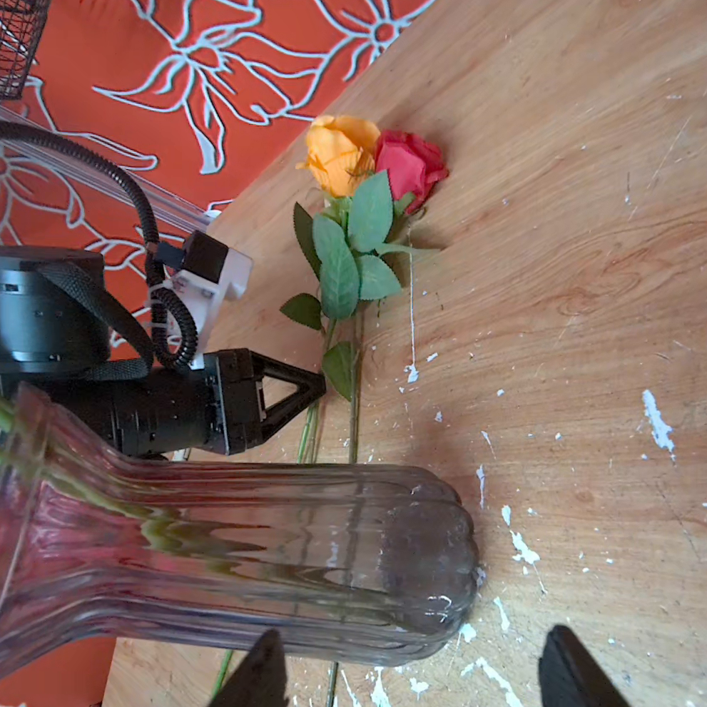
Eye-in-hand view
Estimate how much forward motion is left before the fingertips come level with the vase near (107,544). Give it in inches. 2.2 in.
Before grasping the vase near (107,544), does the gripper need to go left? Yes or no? Yes.
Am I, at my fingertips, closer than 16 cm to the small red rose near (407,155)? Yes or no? No.
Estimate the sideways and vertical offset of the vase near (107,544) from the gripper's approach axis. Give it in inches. 3.9 in left, 1.1 in down.
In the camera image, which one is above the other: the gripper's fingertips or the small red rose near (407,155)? The small red rose near (407,155).
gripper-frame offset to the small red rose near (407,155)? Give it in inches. 0.1 in left, 2.6 in up, 12.7 in forward.
